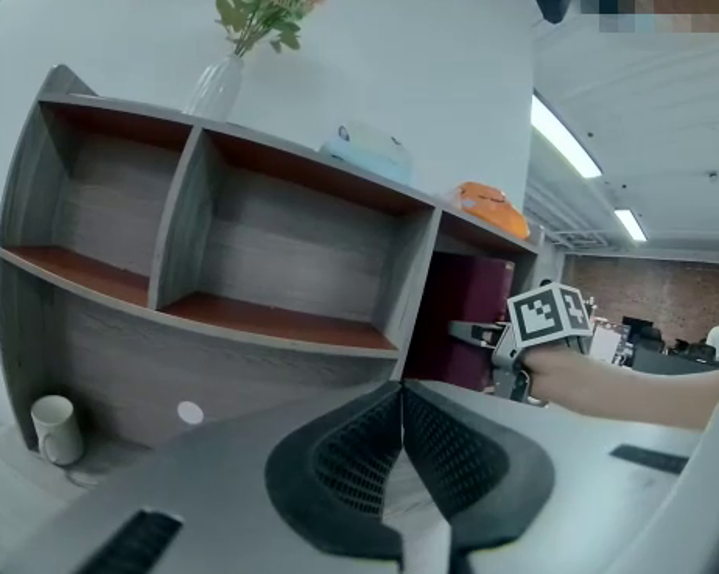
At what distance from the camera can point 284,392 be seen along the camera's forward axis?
0.42 metres

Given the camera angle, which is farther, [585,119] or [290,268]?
[585,119]

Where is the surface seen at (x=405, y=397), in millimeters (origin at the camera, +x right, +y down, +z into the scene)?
(20, 52, 104)

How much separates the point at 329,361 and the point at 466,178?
0.48 m

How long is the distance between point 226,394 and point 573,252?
5724mm

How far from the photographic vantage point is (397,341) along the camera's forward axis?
0.33 metres

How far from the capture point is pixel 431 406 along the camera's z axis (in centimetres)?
8.6

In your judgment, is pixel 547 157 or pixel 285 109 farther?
pixel 547 157

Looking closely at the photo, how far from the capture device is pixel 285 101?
33.2 centimetres

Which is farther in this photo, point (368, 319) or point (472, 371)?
point (368, 319)

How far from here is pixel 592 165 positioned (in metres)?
1.23

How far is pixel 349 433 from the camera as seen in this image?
3.07 inches

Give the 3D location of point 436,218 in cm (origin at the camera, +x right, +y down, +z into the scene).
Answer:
(10.4, -9.3, 29.8)

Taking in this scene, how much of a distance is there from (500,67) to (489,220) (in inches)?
21.99

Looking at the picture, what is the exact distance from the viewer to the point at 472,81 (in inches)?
16.20

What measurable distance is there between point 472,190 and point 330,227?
25.6 cm

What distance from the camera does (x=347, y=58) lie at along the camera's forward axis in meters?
0.34

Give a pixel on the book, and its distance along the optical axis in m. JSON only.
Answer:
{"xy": [448, 313], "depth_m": 0.379}
